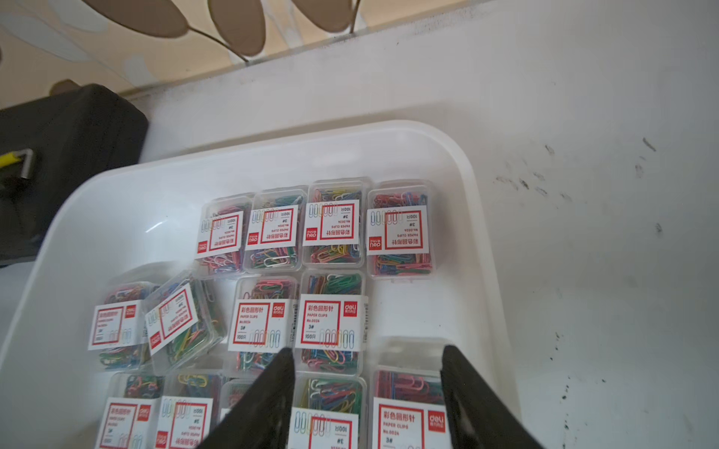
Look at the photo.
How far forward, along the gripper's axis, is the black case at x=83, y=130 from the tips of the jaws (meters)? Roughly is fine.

0.23

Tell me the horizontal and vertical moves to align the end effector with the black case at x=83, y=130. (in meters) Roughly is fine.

0.32 left, then 0.05 up

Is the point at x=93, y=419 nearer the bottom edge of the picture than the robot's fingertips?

yes

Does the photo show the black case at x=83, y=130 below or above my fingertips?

above

